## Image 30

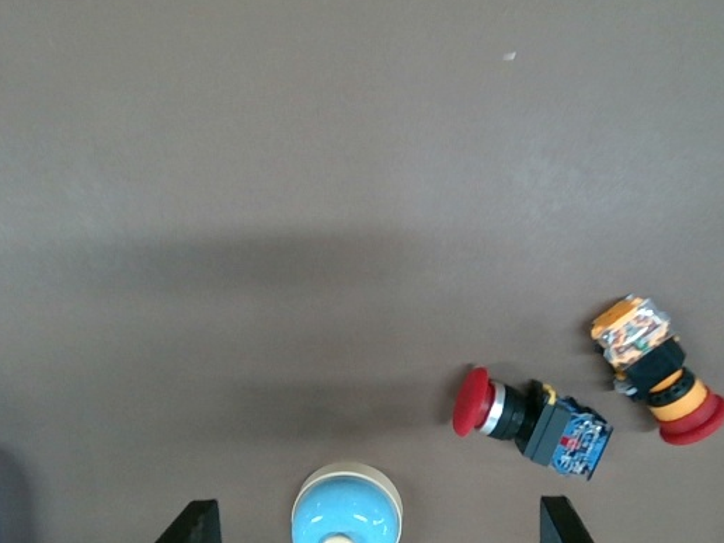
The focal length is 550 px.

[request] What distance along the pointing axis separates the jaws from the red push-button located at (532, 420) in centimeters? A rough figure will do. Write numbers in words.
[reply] twelve centimetres
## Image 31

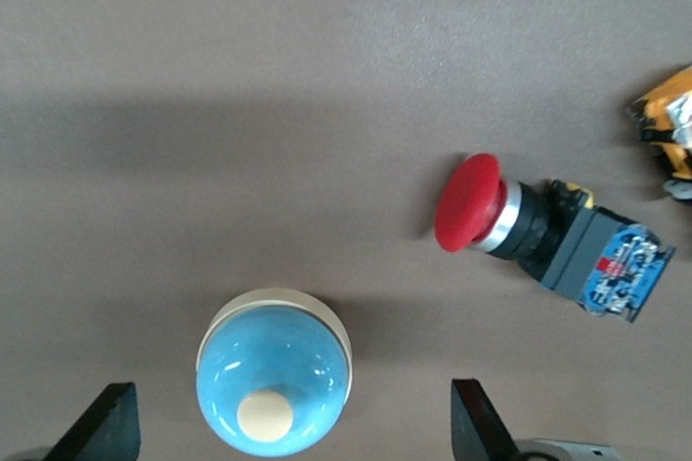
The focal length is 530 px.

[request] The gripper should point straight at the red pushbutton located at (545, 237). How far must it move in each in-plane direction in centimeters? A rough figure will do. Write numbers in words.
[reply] right nine centimetres, up four centimetres
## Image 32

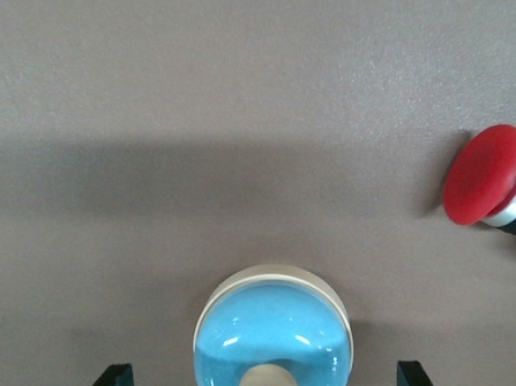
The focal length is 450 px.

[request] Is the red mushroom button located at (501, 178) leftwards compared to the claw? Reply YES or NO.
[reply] NO
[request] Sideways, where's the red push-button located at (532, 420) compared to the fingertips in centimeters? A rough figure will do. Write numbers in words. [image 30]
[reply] right seven centimetres
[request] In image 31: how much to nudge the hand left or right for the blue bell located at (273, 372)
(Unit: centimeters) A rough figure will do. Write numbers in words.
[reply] left one centimetre
